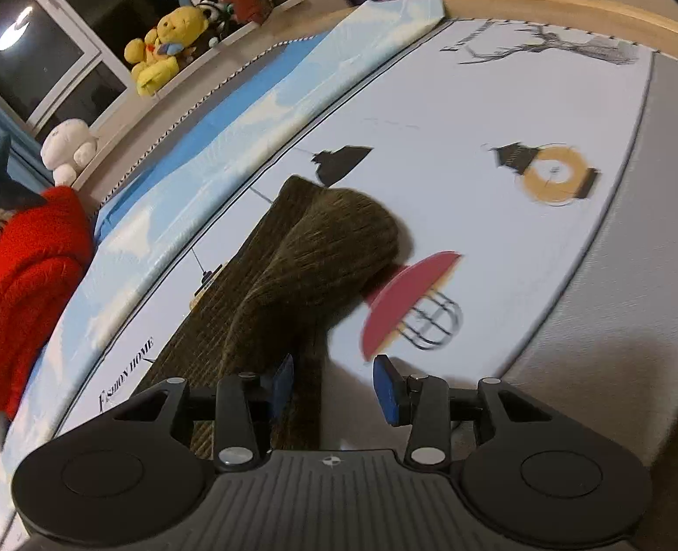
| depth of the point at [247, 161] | 39 centimeters |
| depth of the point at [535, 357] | 13 centimeters |
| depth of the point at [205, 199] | 39 centimeters |
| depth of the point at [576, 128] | 18 centimeters |
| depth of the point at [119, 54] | 119 centimeters |
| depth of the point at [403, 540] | 4 centimeters |
